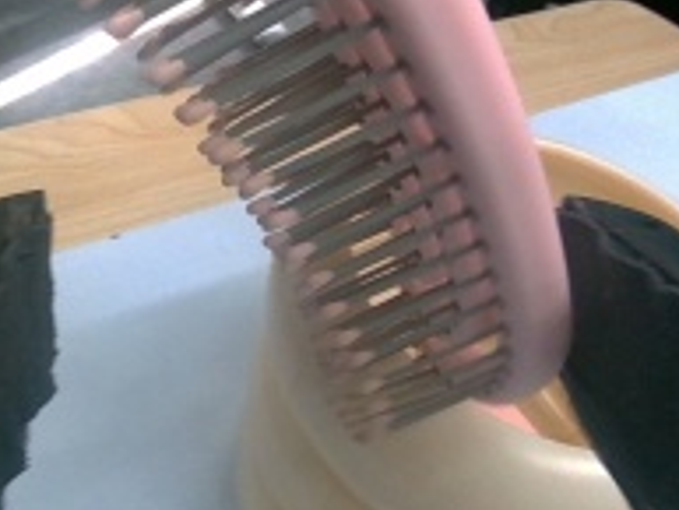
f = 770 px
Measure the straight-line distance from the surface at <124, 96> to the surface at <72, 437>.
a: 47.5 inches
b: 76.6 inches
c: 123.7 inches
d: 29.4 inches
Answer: a
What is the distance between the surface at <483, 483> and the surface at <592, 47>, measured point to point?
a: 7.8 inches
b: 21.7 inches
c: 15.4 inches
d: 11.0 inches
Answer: c
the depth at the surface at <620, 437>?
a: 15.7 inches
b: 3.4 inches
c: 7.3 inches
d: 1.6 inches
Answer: b
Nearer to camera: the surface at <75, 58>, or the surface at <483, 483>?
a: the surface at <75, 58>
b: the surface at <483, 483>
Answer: b
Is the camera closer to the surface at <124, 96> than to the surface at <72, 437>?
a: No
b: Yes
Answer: a
